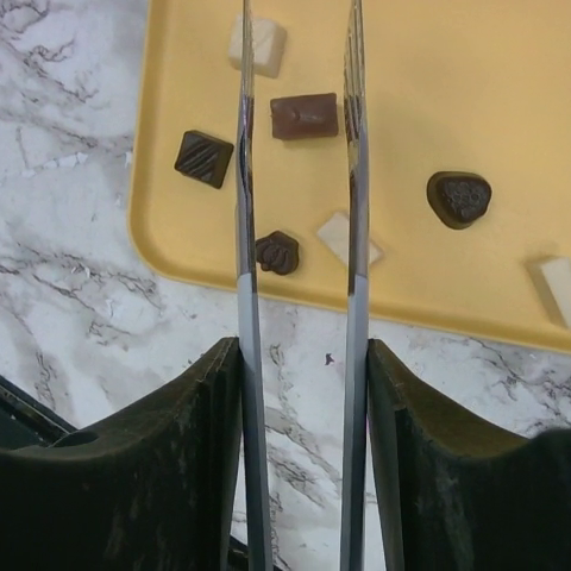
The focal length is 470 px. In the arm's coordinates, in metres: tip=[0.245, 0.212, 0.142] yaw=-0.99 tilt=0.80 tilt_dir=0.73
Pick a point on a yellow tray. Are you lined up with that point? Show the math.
Yellow tray: at (565, 101)
Spot straight below the gripper: (343, 306)
Error right in the image ≈ 0.117 m
Error up in the image ≈ 0.107 m
Image right, in the arm's axes = (cos(yaw), sin(yaw)) = (cos(-0.99), sin(-0.99)) = (0.549, -0.836)
Image up, in the arm's axes = (-sin(yaw), cos(yaw)) = (0.836, 0.549)
Move = error right * image right + error up * image up = 0.117 * (0.549, -0.836) + 0.107 * (0.836, 0.549) = (0.154, -0.039) m
Goal = tip + move = (0.245, 0.212) + (0.154, -0.039) = (0.399, 0.173) m
Length of the move = sqrt(0.154^2 + (-0.039)^2) = 0.159 m
Lined up (within 0.02 m)? 0.159 >= 0.02, so no
